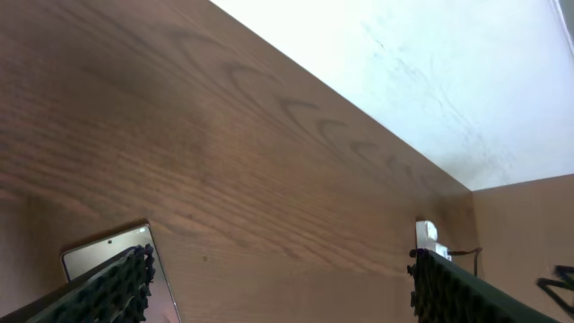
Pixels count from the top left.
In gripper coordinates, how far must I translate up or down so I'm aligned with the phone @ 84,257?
12.2 cm down
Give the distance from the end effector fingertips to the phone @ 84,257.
Approximately 25.7 cm
